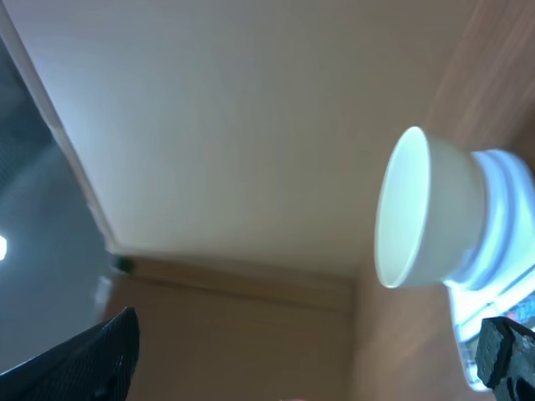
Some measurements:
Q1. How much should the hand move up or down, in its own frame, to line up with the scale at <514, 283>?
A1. down 4.4 inches

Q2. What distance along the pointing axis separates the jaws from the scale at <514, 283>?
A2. 6.6 inches

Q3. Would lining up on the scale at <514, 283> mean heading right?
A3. yes

